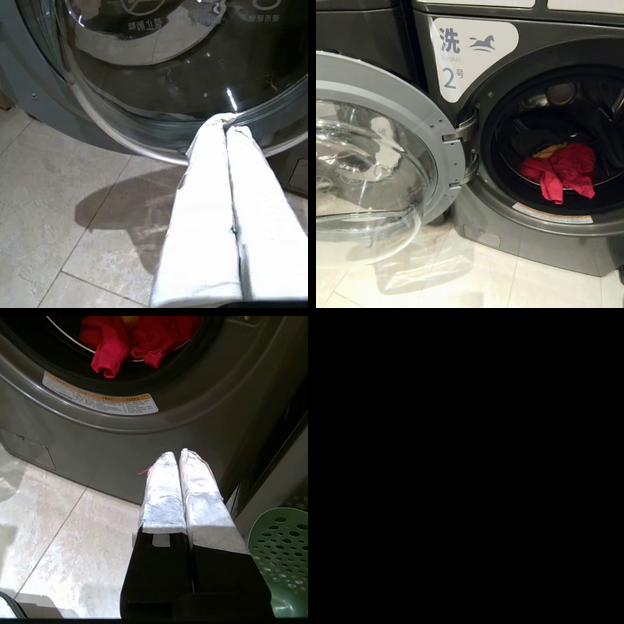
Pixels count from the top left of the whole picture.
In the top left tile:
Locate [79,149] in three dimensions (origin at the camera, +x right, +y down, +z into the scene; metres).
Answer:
(-0.211, -0.013, 1.028)

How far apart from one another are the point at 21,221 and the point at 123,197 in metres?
0.257

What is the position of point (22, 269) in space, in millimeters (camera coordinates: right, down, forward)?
(-295, 262, 815)

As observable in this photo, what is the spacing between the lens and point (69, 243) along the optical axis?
0.848m

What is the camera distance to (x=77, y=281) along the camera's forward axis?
2.585 feet

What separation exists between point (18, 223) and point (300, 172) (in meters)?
0.704

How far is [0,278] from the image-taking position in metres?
0.808

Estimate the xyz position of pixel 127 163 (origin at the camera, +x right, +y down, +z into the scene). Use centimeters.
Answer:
(-7.2, 2.6, 98.8)

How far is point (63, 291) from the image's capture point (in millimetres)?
777

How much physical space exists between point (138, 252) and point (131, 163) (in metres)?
0.266

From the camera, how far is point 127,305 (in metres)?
0.745

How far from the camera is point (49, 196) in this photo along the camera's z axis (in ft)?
3.070

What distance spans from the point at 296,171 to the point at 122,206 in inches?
17.58

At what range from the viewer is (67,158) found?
3.322 feet

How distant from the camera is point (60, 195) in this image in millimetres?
933

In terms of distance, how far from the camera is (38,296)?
776mm
